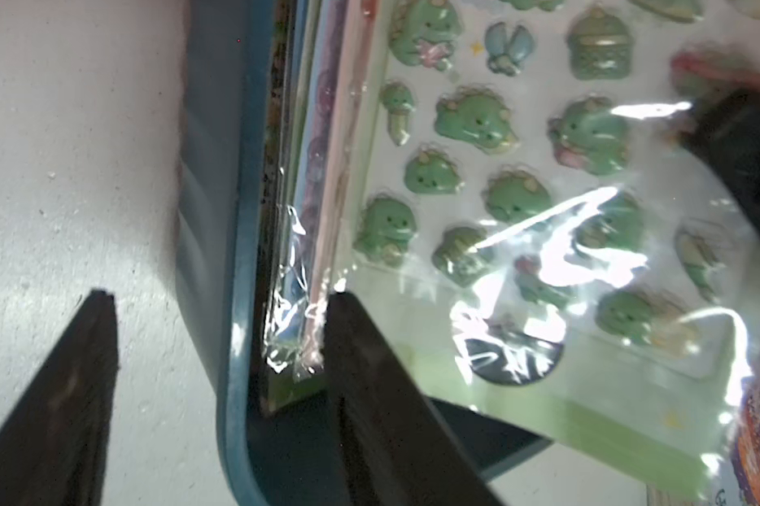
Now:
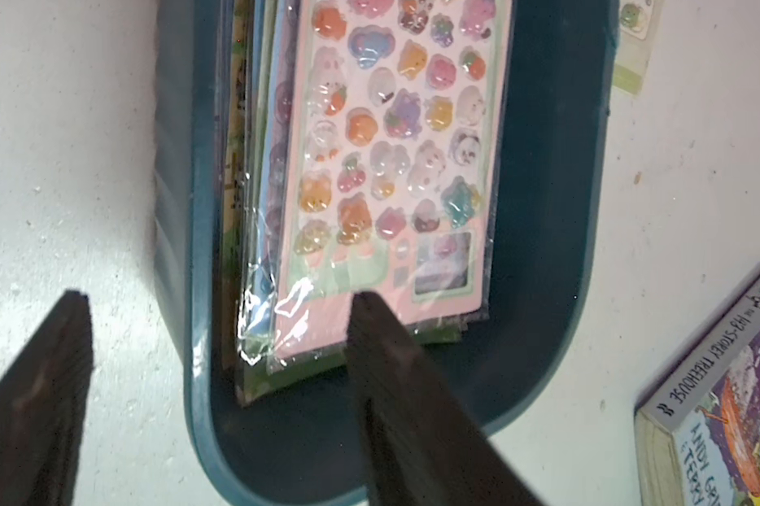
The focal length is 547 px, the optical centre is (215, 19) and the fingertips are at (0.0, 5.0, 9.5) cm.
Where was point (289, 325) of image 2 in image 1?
[318, 333]
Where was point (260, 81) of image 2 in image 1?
[301, 67]
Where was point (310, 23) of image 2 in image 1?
[359, 7]
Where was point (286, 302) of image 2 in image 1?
[316, 307]
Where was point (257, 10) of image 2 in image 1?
out of view
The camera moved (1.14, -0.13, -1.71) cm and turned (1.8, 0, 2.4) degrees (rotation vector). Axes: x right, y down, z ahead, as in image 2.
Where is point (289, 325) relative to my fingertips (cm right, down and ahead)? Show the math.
In image 1: (318, 333)
Lens distortion: small
Without the rotation = (318, 333) rotated by (-1.8, 0, -2.4) degrees = (334, 352)
Disparity in x = 334 − 289 = 45 px
Pixels from centre = 334 − 215 = 119 px
Depth = (focal length × move right − pixels from centre × move ahead) / disparity = (547 × 1.14 − 119 × (-1.71)) / 45 = (623.58 − (-203.49)) / 45 = 827.07 / 45 = 18.4 cm
Right of the camera ≈ 2.5 cm
Down from the camera ≈ 9.7 cm
From the fingertips = (right, down, depth) − fingertips = (2.5, 9.7, 18.4) − (0.0, 5.0, 9.5) = (2.5, 4.7, 8.9) cm
If I closed now, would that point be between the fingertips? no
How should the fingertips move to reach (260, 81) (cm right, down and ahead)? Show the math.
In image 1: (301, 67)
Lens distortion: small
Without the rotation = (301, 67) rotated by (-1.8, 0, -2.4) degrees = (304, 81)
Disparity in x = 304 − 260 = 44 px
Pixels from centre = 304 − 215 = 89 px
Depth = (focal length × move right − pixels from centre × move ahead) / disparity = (547 × 1.14 − 89 × (-1.71)) / 44 = (623.58 − (-152.19)) / 44 = 775.77 / 44 = 17.6 cm
Right of the camera = (x − centre x) × depth / focal length = (260 − 215) × 17.6 / 547 = 1.4 cm
Down from the camera = (y − centre y) × depth / focal length = (81 − 19) × 17.6 / 547 = 2.0 cm
From the fingertips = (right, down, depth) − fingertips = (1.4, 2.0, 17.6) − (0.0, 5.0, 9.5) = (1.4, -3.0, 8.1) cm
If I closed now, would that point be between the fingertips? no
